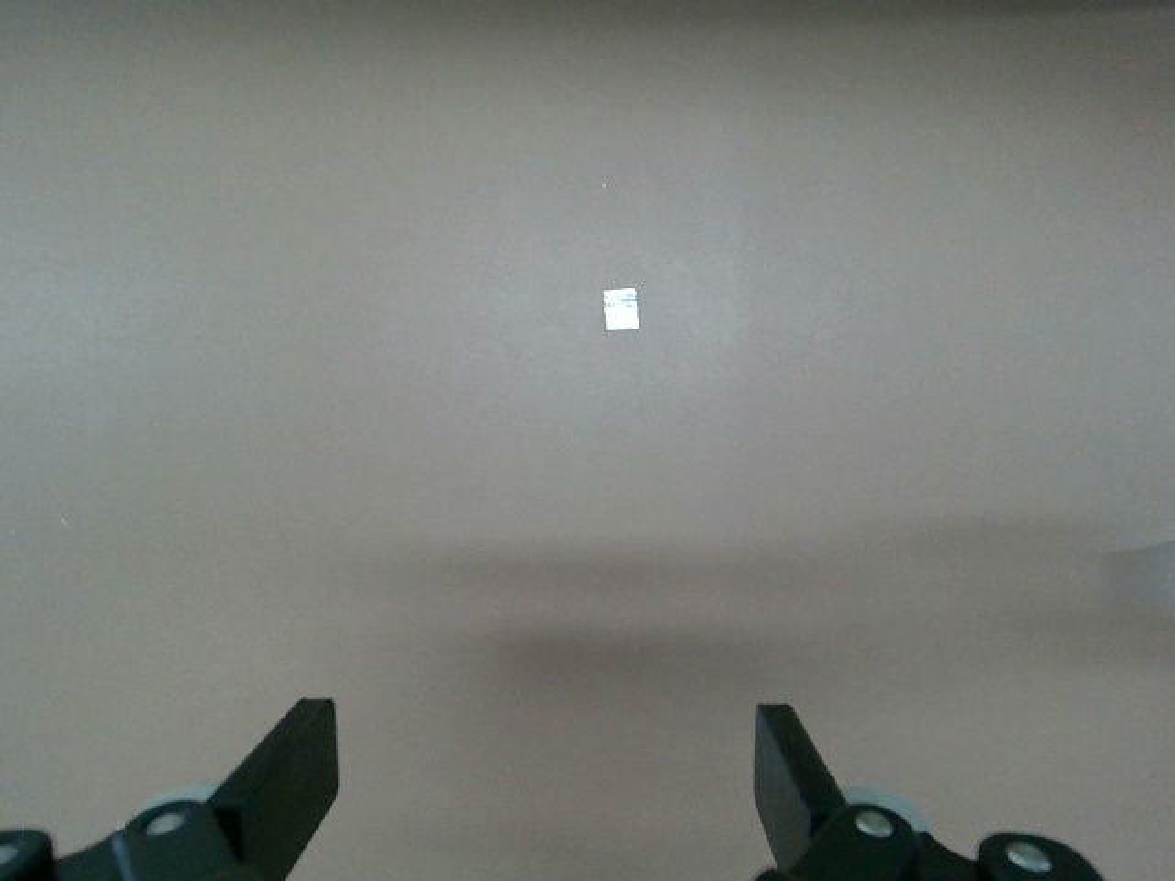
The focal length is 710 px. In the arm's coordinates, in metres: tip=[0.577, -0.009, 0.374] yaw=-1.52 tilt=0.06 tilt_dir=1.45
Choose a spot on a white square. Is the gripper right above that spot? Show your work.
White square: pixel (621, 312)
Where the gripper would land: (609, 490)
Offset right in the picture ≈ 0.012 m
Offset up in the picture ≈ 0.135 m
Picture right, in the arm's axes = (cos(yaw), sin(yaw)) = (cos(-1.52), sin(-1.52)) = (0.051, -0.999)
Picture up, in the arm's axes = (-sin(yaw), cos(yaw)) = (0.999, 0.051)
Move = offset right × picture right + offset up × picture up = 0.012 × (0.051, -0.999) + 0.135 × (0.999, 0.051) = (0.135, -0.005) m
Goal = tip + move = (0.577, -0.009) + (0.135, -0.005) = (0.712, -0.014) m
Distance to move = √(0.135² + (-0.005)²) = 0.135 m
Lined up (within 0.02 m)? 0.135 ≥ 0.02, so no
